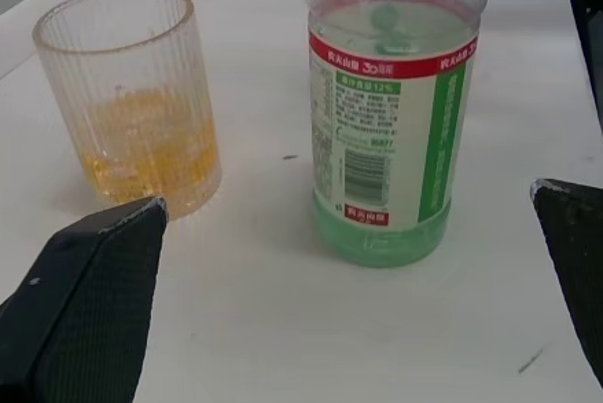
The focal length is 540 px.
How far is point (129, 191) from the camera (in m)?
0.249
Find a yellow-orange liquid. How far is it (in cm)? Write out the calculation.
Position in the image: (153, 149)
Opposite edges: (87, 173), (214, 138)
Apparent size = sqrt((214 - 87)^2 + (173 - 138)^2) = 132 px
Physical size ≈ 6.1 cm
Distance from the camera = focal length * physical size / apparent size = 540 * 6.1 / 132 = 25.0 cm
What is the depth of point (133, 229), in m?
0.084
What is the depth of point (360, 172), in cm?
21.4
